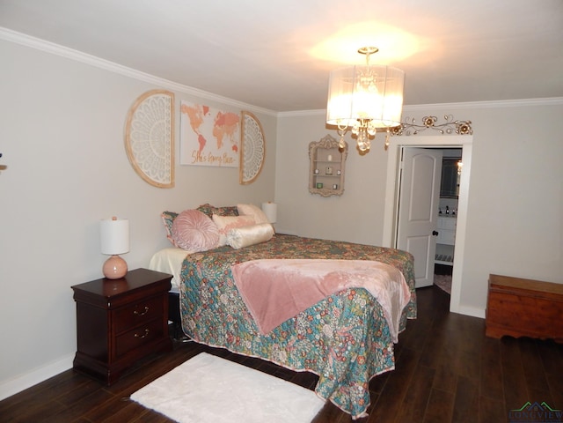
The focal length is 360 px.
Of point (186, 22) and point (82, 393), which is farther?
point (82, 393)

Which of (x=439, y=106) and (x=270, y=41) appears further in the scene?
(x=439, y=106)

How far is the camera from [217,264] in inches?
121

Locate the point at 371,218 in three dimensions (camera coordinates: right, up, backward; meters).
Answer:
(1.19, -0.10, -4.75)

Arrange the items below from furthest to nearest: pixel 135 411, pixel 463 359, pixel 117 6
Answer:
1. pixel 463 359
2. pixel 135 411
3. pixel 117 6

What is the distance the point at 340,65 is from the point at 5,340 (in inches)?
124

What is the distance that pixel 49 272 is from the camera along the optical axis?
8.86 feet

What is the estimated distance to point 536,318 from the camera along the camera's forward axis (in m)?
3.49

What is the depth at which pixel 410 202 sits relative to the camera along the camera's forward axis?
4855 millimetres

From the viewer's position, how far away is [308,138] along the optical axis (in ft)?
16.6

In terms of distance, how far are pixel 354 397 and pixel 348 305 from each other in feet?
1.94

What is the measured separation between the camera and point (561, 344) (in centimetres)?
349

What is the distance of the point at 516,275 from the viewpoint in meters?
4.00

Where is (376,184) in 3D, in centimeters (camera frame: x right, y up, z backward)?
(124, 35, -469)

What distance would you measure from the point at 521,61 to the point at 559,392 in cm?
247

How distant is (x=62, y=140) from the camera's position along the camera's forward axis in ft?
8.89

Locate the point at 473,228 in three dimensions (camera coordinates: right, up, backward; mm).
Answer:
(2232, -199, -4188)

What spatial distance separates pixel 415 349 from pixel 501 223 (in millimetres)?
1823

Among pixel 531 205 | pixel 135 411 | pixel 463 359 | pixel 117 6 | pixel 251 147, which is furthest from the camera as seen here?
pixel 251 147

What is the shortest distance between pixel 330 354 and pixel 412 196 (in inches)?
119

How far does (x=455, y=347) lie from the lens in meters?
3.41

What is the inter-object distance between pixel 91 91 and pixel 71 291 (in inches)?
62.9

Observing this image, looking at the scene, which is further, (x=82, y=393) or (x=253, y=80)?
(x=253, y=80)
